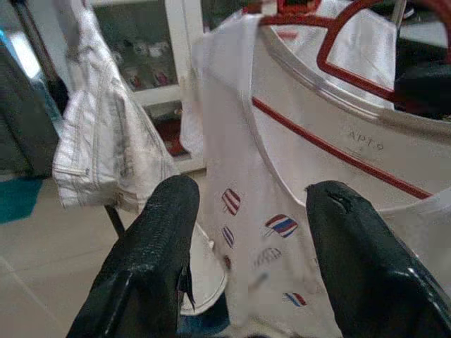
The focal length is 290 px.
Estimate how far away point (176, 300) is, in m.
0.070
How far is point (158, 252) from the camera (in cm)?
6.2
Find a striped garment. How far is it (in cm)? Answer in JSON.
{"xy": [282, 224], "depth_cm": 30.9}
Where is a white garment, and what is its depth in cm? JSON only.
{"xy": [111, 160], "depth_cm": 43.2}
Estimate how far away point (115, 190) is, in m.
0.467
